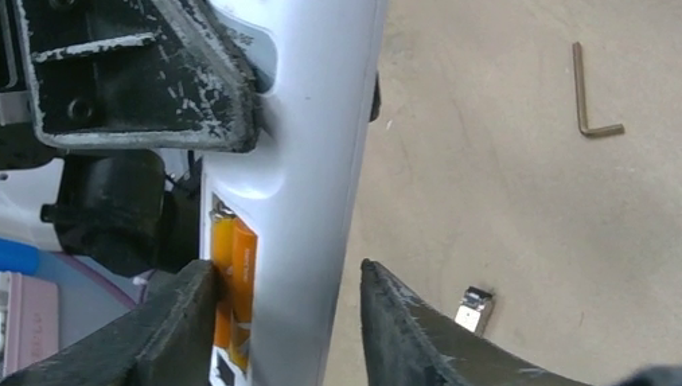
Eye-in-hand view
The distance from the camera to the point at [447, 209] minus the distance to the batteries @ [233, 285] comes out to 230 millimetres.
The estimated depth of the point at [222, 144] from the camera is 108 millimetres.
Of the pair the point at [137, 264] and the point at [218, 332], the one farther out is the point at [137, 264].
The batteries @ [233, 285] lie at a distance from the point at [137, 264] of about 303 millimetres.
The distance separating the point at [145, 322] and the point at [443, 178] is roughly 297 millimetres.
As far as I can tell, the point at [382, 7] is 106 millimetres from the camera.
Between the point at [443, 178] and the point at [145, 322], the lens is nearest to the point at [145, 322].
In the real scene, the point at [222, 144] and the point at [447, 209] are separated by 273 millimetres, point to point.
